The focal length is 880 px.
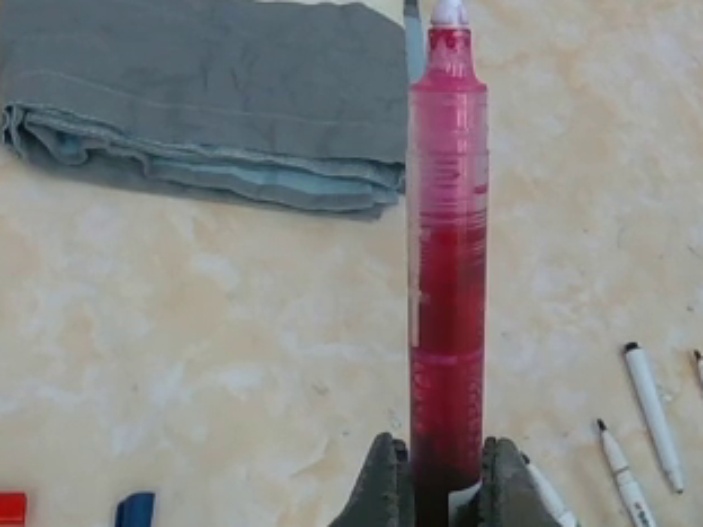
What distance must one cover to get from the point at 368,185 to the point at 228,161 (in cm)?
7.0

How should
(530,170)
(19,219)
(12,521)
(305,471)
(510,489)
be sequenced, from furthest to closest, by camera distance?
(530,170), (19,219), (305,471), (12,521), (510,489)

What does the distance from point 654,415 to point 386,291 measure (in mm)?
155

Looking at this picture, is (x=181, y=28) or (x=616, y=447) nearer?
(x=616, y=447)

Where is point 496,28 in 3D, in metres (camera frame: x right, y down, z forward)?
(0.093, -0.148, 0.566)

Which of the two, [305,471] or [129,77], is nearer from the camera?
[305,471]

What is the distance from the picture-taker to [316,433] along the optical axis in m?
0.41

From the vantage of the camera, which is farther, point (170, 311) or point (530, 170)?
point (530, 170)

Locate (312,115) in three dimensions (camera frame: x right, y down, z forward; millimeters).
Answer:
(-18, -72, 453)

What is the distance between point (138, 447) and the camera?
1.260ft

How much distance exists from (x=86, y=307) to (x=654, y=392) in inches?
11.22

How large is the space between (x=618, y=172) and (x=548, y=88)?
69 mm

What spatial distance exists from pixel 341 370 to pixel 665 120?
11.43 inches

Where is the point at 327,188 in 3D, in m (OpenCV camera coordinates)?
(-0.011, -0.037, 0.455)

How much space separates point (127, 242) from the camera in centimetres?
43.2

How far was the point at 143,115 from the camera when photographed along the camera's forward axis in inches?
17.19

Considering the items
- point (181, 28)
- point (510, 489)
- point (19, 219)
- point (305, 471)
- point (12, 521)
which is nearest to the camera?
point (510, 489)

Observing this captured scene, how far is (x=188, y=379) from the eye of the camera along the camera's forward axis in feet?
1.33

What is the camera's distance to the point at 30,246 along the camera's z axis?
42.0cm

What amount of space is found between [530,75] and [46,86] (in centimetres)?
28.3

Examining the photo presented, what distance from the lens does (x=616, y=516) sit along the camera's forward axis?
41.7 centimetres

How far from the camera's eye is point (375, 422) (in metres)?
0.41

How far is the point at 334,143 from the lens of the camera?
1.474ft
